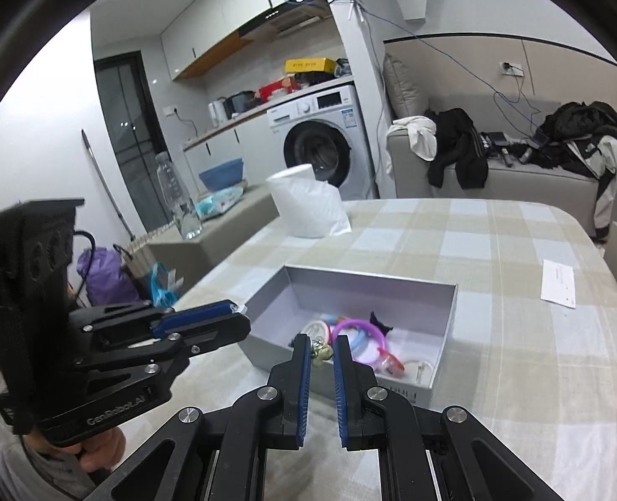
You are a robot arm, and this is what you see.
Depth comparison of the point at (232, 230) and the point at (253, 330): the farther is the point at (232, 230).
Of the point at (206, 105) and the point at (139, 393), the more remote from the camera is the point at (206, 105).
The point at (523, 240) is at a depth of 29.0 centimetres.
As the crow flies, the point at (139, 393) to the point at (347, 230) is 42.5 centimetres.
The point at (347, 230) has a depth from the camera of 46.7 centimetres.
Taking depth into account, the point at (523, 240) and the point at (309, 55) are 211.4 centimetres apart.
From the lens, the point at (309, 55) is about 166.2 centimetres away.
